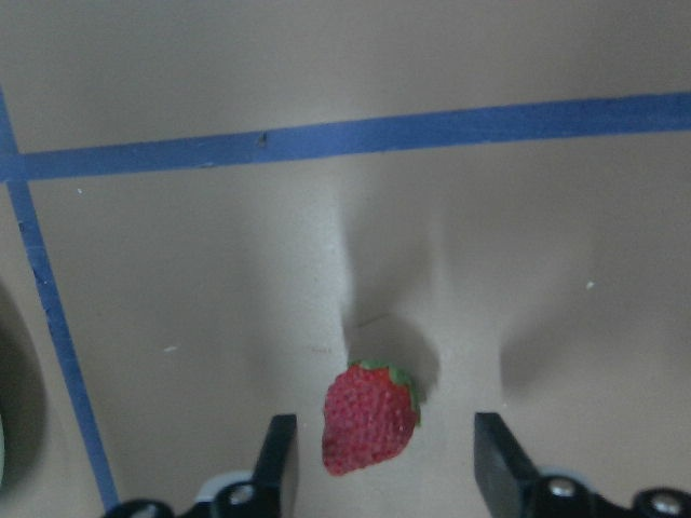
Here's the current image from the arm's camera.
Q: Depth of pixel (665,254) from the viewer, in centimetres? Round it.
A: 14 cm
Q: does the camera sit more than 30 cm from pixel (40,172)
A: no
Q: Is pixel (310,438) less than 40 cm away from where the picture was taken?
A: yes
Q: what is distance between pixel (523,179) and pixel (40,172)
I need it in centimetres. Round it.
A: 17 cm
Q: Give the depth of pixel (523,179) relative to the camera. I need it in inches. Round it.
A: 6 in
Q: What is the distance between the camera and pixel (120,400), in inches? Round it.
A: 8 in
